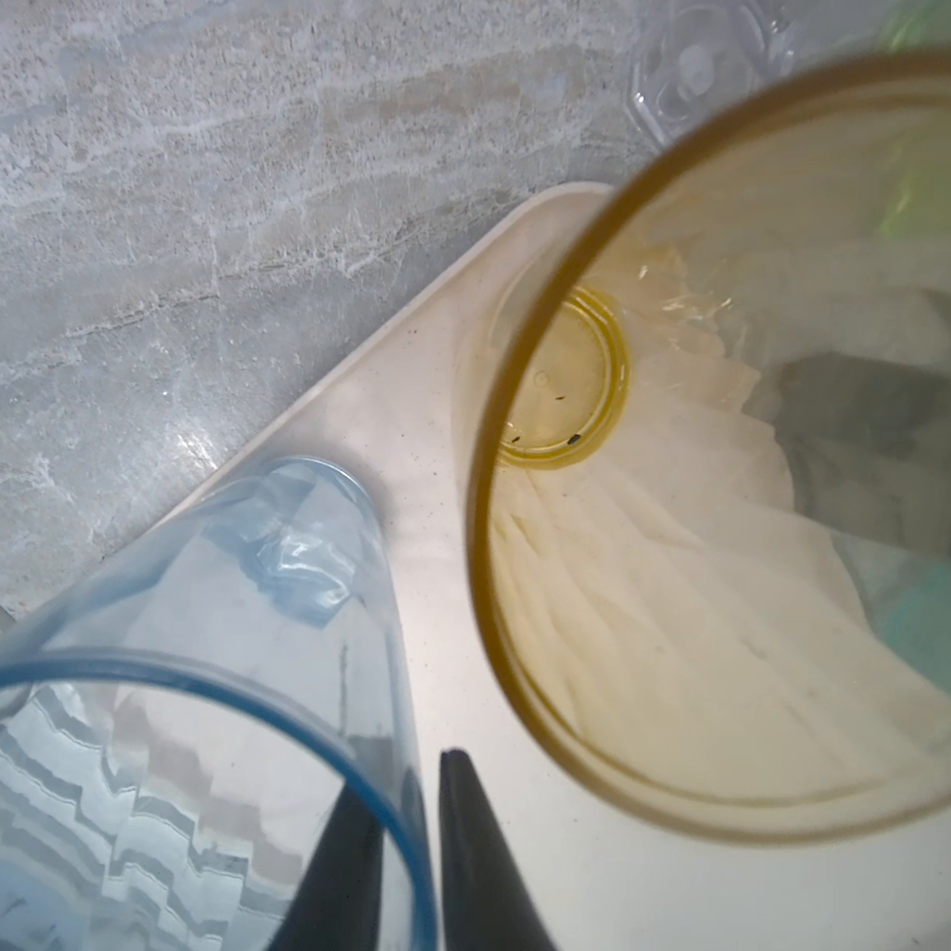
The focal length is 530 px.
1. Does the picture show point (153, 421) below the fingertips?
No
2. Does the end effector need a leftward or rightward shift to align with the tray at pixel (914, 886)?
Right
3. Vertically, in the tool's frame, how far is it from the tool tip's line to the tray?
Down: 19.4cm
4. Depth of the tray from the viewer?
25.9cm
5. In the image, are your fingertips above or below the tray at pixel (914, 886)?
Above
